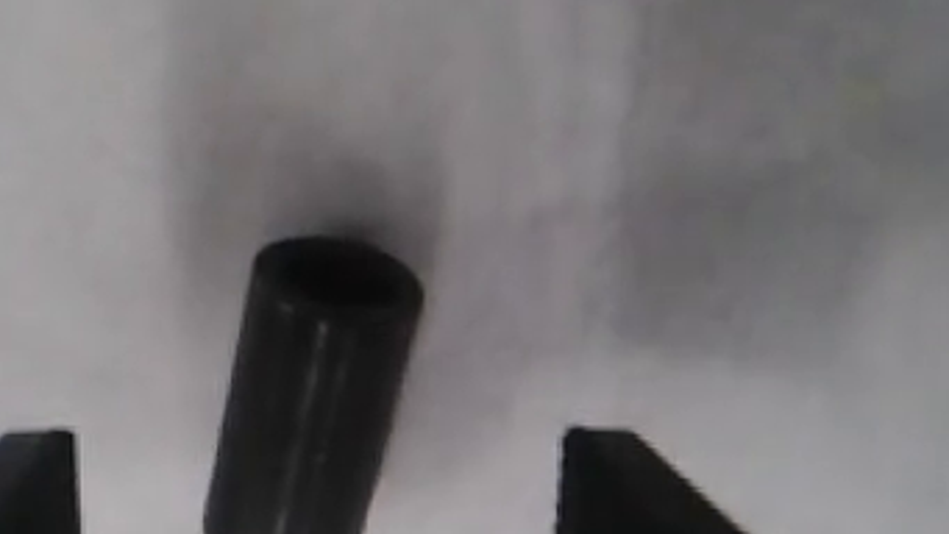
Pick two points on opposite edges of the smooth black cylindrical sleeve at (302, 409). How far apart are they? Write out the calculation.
Actual size ≈ 1.7 cm
Edge pixels: (226, 393), (389, 429)
Apparent size = √((389 − 226)² + (429 − 393)²) = 167 px
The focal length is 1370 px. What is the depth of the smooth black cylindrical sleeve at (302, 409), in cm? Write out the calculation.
Distance = focal length × actual size / apparent size = 1370 × 1.7 / 167 = 13.9 cm
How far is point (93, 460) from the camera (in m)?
0.170
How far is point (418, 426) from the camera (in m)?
0.162
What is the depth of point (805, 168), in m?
0.143
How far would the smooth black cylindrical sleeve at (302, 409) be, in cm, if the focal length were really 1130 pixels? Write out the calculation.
Distance = focal length × actual size / apparent size = 1130 × 1.7 / 167 = 11.5 cm
